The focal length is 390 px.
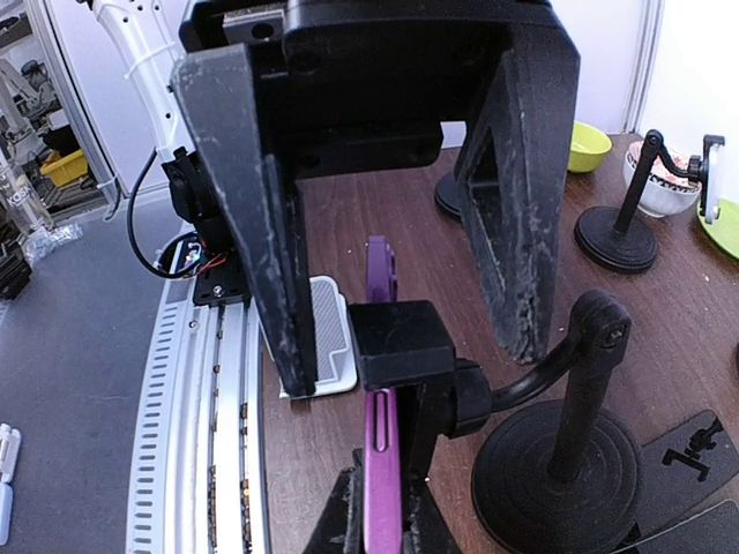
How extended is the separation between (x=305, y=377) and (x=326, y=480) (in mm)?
241

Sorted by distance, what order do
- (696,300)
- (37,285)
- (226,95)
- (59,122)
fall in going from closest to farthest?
(226,95) < (696,300) < (37,285) < (59,122)

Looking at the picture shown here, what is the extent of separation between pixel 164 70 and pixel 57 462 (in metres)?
0.403

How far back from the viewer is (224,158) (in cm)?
7.1

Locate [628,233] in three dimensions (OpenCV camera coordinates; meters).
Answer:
(0.310, -0.049, 0.408)

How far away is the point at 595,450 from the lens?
0.190m

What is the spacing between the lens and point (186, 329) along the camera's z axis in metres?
0.385

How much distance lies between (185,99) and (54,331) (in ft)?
1.686

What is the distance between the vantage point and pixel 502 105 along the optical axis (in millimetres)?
81

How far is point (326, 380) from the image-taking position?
0.322 meters

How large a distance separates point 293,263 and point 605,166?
0.630 m

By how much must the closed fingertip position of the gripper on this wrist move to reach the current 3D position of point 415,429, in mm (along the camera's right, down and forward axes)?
(10, -11, 11)

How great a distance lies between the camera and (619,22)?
51.7cm

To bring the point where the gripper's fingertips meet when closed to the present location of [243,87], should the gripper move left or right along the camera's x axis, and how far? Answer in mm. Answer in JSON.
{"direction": "left", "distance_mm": 28}

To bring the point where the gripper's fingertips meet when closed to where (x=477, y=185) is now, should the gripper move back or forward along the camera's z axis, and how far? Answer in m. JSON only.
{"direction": "forward", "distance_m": 0.027}

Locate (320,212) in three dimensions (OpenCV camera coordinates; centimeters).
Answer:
(-7.2, -8.1, 50.9)

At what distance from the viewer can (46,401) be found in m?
0.321

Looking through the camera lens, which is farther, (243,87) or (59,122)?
(59,122)

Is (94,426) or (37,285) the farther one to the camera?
(37,285)

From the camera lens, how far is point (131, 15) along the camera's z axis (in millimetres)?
257

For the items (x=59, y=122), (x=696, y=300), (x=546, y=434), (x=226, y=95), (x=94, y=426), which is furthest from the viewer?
(x=59, y=122)

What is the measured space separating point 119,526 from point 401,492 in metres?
0.328

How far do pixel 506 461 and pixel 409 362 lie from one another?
0.165m

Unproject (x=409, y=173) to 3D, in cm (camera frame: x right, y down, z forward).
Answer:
(5.0, -14.6, 55.5)

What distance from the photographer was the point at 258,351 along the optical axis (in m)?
0.363

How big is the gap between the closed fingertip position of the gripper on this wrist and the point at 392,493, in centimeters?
2.7

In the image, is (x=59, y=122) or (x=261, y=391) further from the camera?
(x=59, y=122)
